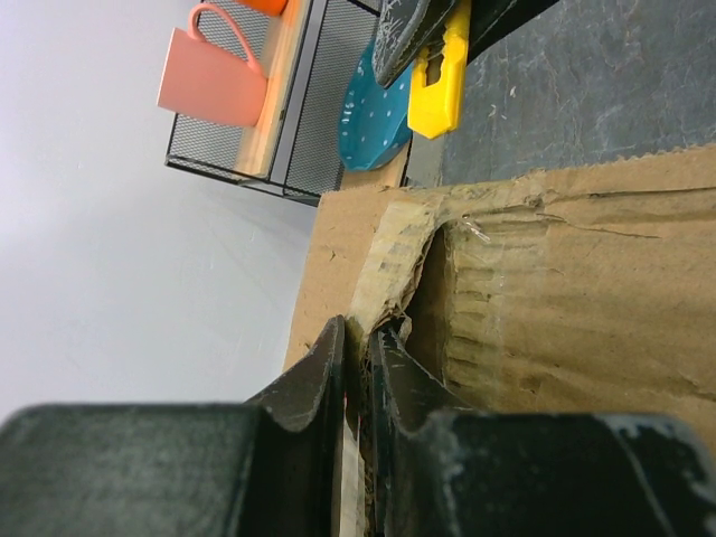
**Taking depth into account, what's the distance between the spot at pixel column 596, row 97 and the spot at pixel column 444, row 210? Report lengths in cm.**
26.3cm

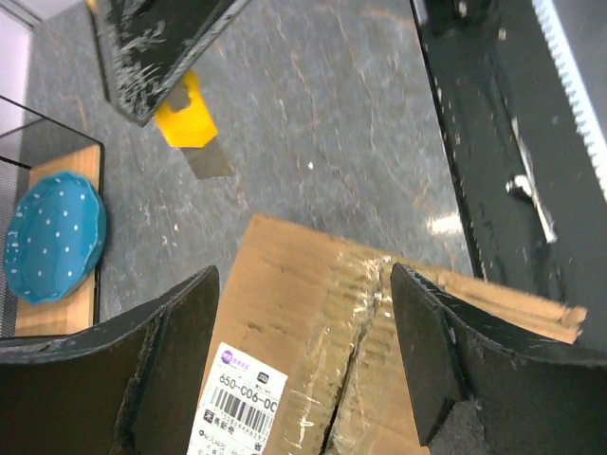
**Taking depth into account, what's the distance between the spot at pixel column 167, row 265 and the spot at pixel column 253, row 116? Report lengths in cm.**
23.1cm

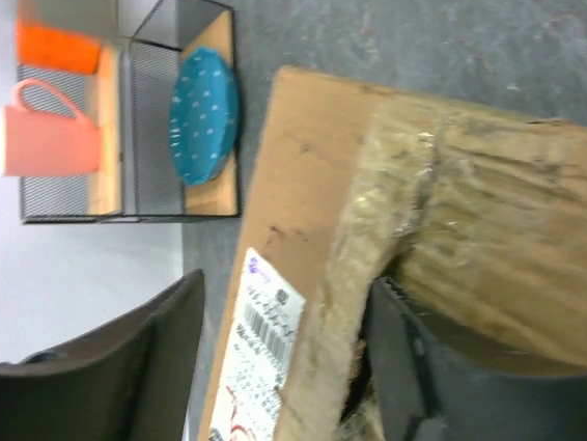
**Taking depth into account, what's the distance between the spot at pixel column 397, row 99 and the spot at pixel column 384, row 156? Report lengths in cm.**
1.8cm

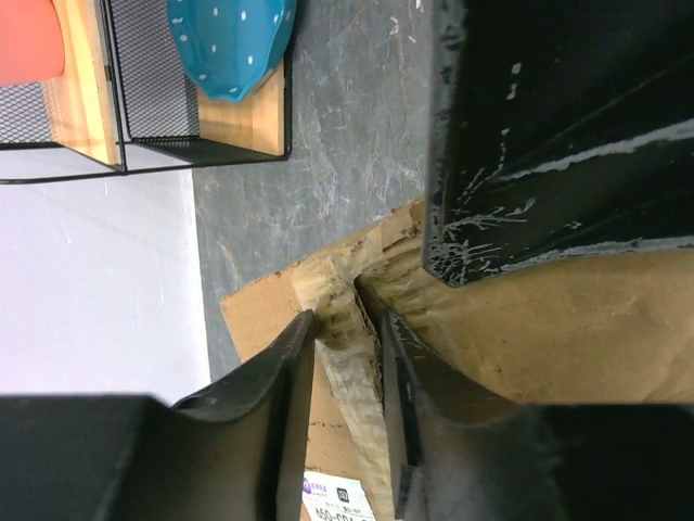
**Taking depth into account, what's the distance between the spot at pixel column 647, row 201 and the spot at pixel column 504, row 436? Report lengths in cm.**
5.6cm

